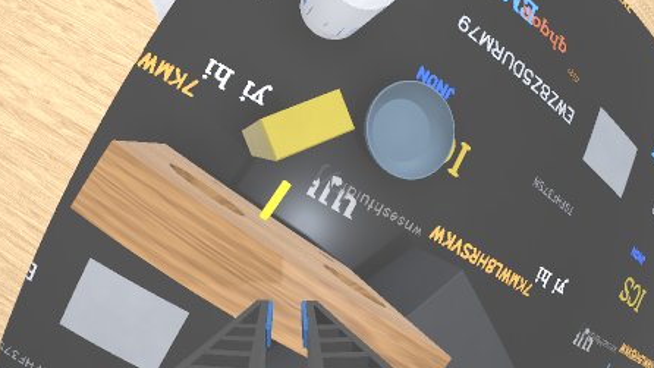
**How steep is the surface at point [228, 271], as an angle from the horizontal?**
Roughly 0 degrees

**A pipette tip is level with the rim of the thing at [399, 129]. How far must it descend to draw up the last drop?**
Roughly 2.2 centimetres

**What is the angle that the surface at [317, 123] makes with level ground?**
Roughly 0 degrees

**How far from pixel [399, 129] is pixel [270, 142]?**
Roughly 19.5 centimetres

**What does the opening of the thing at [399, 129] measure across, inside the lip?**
Roughly 8.0 centimetres

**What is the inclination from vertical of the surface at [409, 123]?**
Roughly 90 degrees

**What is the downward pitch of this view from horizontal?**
Roughly 74 degrees

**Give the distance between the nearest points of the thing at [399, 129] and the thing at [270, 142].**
Roughly 5.0 centimetres

